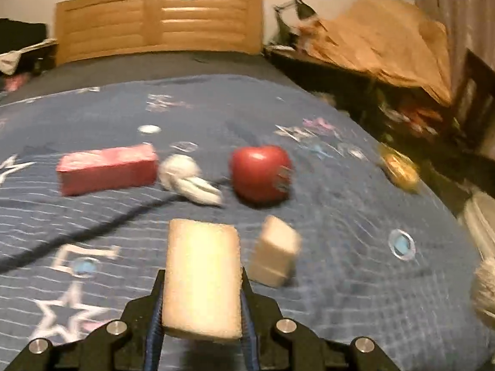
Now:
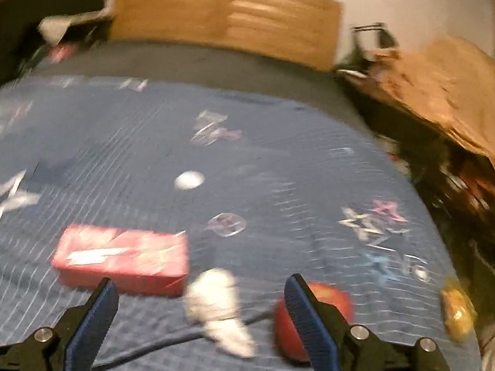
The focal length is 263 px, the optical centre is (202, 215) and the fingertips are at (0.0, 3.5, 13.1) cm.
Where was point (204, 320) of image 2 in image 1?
[176, 181]
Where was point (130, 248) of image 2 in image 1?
[114, 154]
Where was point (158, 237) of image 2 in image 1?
[132, 147]
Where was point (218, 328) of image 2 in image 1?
[189, 183]
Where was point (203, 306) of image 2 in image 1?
[173, 173]
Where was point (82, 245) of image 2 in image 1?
[78, 158]
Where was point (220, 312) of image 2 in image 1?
[188, 172]
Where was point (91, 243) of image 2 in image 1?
[85, 156]
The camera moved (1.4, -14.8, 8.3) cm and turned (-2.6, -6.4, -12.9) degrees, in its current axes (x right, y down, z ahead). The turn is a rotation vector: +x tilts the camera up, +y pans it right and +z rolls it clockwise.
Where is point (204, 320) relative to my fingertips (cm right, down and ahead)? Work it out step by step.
Match in image 1: (176, 181)
Lens distortion: small
Without the rotation = (176, 181) rotated by (2.6, 6.4, 12.9) degrees = (215, 167)
Parallax in y = 167 - 320 = -153 px
Pixels from centre = 167 - 215 = -48 px
Depth = (focal length * move down - pixels from centre * move ahead) / parallax = (263 * (-14.8) - (-48) * 8.3) / (-153) = (-3892.4 - (-398.4)) / (-153) = -3494 / (-153) = 22.8 cm
Right of the camera ~ 0.2 cm
Down from the camera ~ 9.7 cm
Offset = (right, down, depth) - fingertips = (0.2, 9.7, 22.8) - (0.0, 3.5, 13.1) = (0.2, 6.2, 9.7) cm
Between the fingers? no
